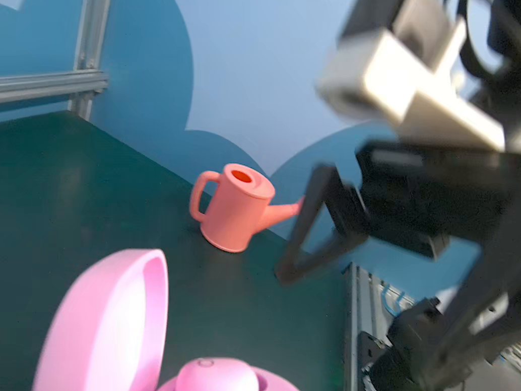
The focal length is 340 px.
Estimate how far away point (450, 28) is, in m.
0.13
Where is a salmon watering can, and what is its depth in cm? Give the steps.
Position in the image: (241, 212)
Edges: (201, 226), (269, 181)
Size in the image = sqrt((269 - 201)^2 + (226 - 181)^2) = 82 px
Physical size: about 13.3 cm
Depth = focal length * physical size / size in the image = 340 * 13.3 / 82 = 55.1 cm
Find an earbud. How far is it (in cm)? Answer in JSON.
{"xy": [210, 376], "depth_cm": 8.2}
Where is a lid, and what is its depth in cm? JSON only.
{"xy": [86, 344], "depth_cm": 7.1}
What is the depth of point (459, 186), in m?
0.17
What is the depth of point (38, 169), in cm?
54.2
